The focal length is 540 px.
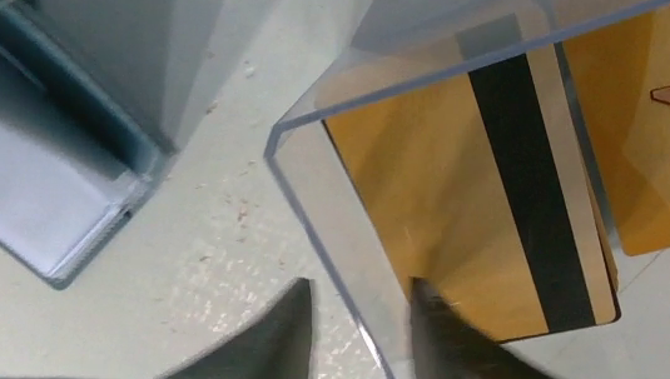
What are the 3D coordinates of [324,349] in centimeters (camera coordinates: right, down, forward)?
(-0.4, 6.6, 21.9)

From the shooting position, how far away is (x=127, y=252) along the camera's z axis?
21.8 centimetres

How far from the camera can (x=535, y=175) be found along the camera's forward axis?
0.410ft

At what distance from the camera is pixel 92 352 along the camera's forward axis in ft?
0.836

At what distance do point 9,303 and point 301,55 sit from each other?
18.9 cm

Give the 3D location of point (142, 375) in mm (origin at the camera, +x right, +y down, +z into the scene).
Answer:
(-91, 89, 255)

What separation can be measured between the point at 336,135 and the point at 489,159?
0.120 feet

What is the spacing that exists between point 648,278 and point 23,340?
0.274 m

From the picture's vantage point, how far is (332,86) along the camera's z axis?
0.154 metres

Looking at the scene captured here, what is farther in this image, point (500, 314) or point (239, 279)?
point (239, 279)

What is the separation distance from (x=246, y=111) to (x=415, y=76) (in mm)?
72

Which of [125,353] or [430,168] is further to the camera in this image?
[125,353]

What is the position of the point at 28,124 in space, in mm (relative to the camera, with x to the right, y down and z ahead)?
(-102, -22, 187)

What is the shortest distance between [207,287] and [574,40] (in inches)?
6.24

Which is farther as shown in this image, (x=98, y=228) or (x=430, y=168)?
(x=98, y=228)

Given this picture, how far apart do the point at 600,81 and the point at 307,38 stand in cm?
8.2

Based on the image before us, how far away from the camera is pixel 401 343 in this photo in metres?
0.208

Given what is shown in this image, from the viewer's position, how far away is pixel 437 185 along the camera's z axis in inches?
5.17

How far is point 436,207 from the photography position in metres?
0.134

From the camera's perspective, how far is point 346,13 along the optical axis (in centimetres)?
15.4

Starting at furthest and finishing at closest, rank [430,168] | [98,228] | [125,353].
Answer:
[125,353]
[98,228]
[430,168]

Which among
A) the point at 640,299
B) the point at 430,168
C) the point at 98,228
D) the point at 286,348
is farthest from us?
the point at 98,228

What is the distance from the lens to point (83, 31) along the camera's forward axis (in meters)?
0.176
